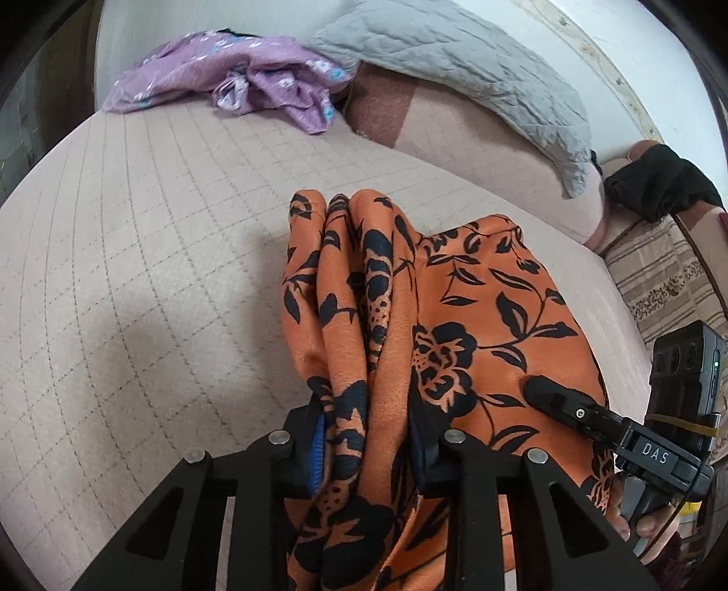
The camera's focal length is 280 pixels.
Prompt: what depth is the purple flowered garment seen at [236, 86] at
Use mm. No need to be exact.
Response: Approximately 261 mm.

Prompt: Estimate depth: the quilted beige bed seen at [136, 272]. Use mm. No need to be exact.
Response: Approximately 153 mm.

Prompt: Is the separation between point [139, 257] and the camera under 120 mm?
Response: No.

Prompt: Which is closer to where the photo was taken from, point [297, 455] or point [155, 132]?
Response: Point [297, 455].

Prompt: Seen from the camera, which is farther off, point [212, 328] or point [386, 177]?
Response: Point [386, 177].

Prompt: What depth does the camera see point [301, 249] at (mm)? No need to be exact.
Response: Approximately 121 mm.

